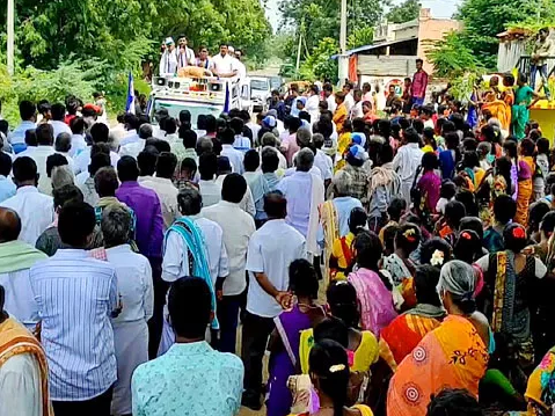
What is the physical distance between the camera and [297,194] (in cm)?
807

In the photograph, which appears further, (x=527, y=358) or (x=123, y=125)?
(x=123, y=125)

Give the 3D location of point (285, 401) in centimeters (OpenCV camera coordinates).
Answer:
(5, 111, 488)

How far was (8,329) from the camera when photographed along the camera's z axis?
11.0 feet

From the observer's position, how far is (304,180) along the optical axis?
8068 millimetres

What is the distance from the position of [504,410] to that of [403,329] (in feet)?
2.38

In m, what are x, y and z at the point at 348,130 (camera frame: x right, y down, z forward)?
(1.01, -1.11, 12.12)

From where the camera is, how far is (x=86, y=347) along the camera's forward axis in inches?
174

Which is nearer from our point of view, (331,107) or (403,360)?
(403,360)

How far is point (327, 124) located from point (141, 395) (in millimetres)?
8844

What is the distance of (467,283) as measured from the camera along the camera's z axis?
4.37 m

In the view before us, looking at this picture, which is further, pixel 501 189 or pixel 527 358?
pixel 501 189

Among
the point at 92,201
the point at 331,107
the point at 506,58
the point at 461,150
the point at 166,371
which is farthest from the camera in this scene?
the point at 506,58

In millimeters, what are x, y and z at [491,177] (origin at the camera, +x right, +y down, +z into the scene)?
(2087, -294, 8333)

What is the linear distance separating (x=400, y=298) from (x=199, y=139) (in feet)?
13.4

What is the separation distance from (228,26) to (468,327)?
120 ft

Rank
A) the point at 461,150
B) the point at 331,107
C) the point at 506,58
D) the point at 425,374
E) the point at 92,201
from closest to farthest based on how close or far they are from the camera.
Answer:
the point at 425,374
the point at 92,201
the point at 461,150
the point at 331,107
the point at 506,58

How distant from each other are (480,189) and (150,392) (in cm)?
559

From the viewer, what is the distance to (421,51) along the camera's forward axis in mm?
47941

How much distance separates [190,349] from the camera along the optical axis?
3485 millimetres

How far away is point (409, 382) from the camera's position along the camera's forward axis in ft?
13.7

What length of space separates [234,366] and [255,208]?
498cm

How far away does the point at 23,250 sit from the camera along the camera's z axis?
4632 millimetres
